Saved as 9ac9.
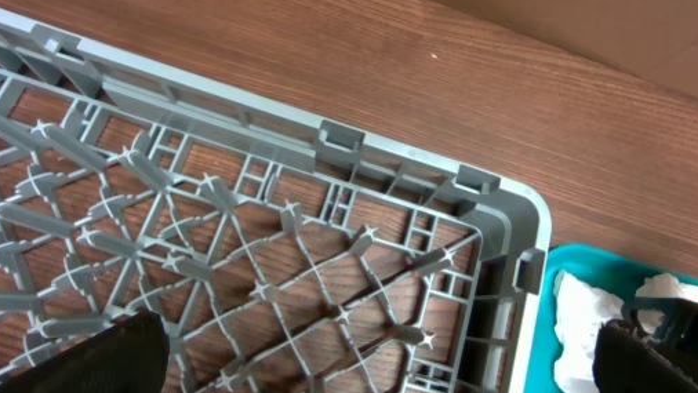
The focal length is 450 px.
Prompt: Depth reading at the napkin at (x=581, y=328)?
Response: 0.358 m

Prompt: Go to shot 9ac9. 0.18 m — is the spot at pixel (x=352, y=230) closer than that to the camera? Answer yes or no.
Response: no

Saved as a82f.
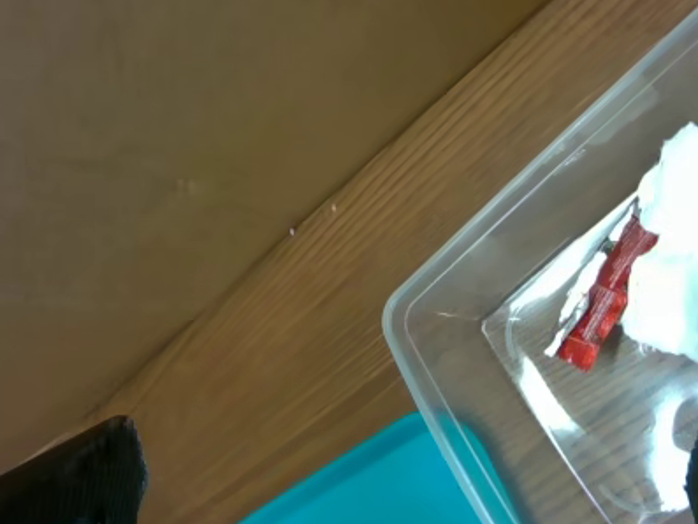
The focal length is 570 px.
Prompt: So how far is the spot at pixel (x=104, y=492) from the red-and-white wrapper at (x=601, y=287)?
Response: 0.285 m

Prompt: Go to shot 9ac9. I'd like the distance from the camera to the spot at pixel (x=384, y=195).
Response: 0.373 m

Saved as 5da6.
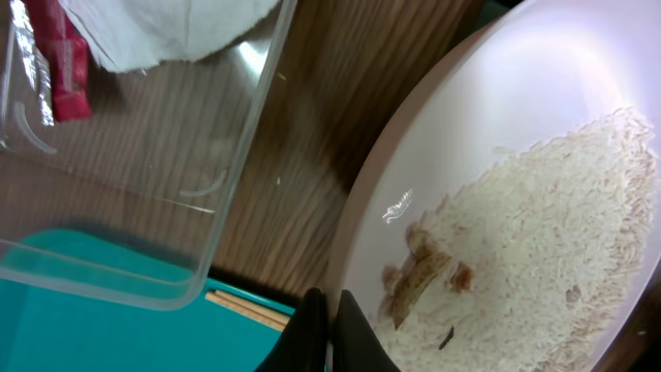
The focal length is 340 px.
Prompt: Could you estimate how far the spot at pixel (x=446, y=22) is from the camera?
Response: 0.231 m

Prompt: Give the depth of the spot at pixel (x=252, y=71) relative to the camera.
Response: 0.232 m

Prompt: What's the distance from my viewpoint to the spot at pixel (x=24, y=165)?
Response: 0.239 m

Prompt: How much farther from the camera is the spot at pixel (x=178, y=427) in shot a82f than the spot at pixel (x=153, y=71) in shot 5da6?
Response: 0.365 m

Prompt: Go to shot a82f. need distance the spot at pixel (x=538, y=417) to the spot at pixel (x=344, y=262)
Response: 0.203 m

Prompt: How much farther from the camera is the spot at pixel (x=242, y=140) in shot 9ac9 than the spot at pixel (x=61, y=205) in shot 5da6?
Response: 0.099 m

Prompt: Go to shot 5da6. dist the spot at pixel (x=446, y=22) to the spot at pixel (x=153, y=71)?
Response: 0.205 m

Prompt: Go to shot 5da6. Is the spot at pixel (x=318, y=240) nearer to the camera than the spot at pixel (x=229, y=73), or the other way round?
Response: the spot at pixel (x=229, y=73)

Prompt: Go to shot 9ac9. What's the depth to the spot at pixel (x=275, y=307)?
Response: 0.351 m

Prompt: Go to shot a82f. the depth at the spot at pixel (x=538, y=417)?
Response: 0.359 m

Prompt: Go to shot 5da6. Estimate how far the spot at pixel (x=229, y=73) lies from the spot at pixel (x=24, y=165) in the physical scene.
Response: 0.164 m

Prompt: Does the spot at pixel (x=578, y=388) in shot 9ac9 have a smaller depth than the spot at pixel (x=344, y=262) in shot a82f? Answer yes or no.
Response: yes

